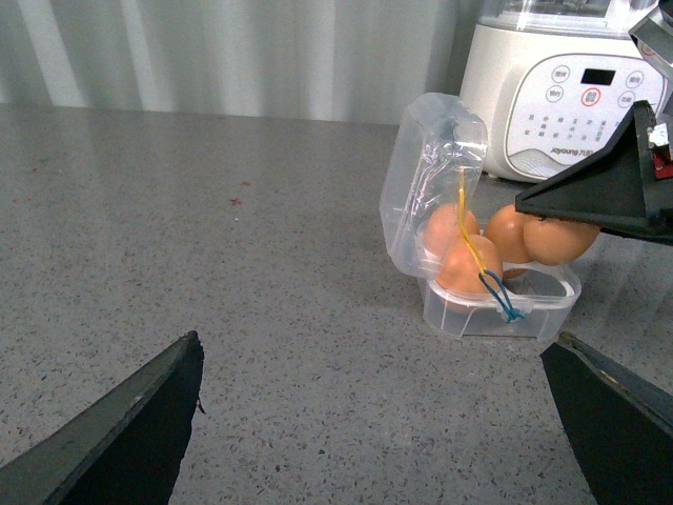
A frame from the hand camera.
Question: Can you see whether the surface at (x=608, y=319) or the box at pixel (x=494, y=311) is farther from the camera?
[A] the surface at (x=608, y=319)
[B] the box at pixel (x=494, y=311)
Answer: A

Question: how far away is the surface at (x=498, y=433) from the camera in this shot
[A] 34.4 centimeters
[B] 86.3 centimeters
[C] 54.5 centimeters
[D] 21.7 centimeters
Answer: D

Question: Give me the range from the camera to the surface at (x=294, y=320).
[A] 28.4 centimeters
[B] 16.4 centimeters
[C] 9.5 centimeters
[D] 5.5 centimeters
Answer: A

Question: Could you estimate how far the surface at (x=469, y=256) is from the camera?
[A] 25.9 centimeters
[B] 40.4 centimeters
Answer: A

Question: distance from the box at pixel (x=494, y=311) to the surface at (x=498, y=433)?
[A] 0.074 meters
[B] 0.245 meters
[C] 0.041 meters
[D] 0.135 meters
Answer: A

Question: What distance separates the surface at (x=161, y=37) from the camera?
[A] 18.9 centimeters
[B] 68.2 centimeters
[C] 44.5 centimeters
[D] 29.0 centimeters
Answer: B

